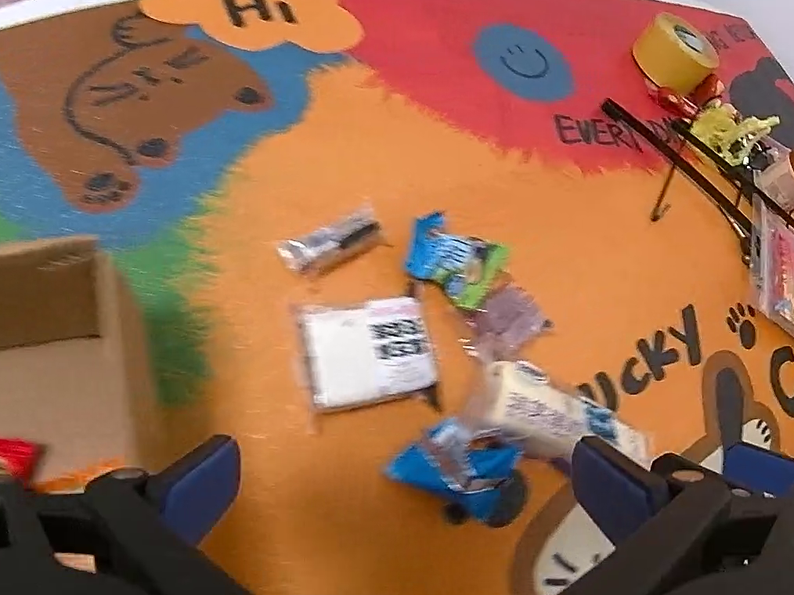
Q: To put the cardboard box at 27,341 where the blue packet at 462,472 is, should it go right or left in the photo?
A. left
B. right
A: B
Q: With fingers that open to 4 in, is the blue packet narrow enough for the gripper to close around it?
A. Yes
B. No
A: A
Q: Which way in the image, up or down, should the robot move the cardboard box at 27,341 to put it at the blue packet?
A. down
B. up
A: A
